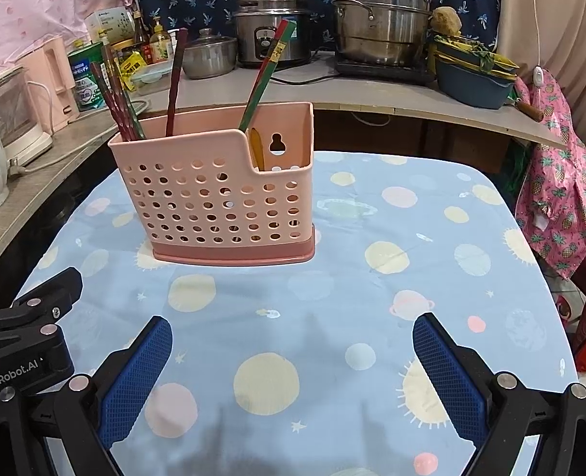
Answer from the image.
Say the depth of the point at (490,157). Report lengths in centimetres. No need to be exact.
70 cm
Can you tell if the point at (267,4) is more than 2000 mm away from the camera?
nope
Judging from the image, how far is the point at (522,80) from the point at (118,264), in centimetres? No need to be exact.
130 cm
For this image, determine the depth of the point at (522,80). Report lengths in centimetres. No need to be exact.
75 cm
